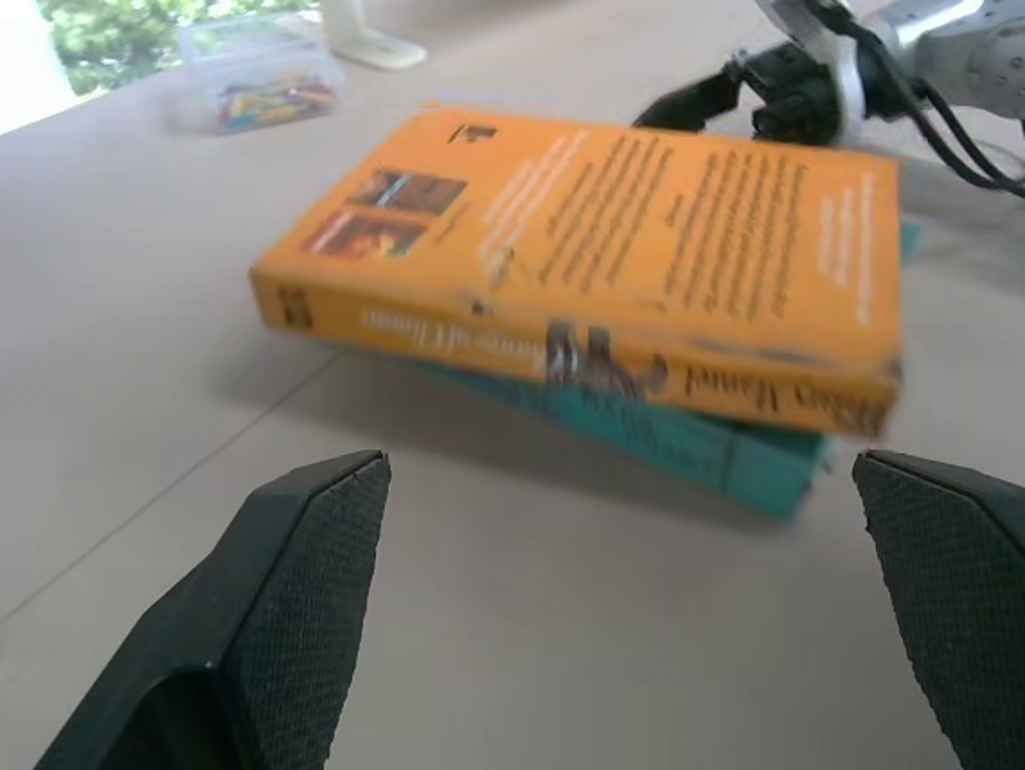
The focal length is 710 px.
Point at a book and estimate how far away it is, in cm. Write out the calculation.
Pixel: (704, 272)
Opposite edges: (298, 225), (899, 300)
Size in the image = √((899 - 298)² + (300 - 225)²) = 606 px
Actual size ≈ 22.7 cm
Depth = focal length · actual size / size in the image = 710 · 22.7 / 606 = 26.6 cm
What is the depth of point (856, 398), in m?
0.21
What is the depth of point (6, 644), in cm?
21.7
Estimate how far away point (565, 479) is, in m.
0.26
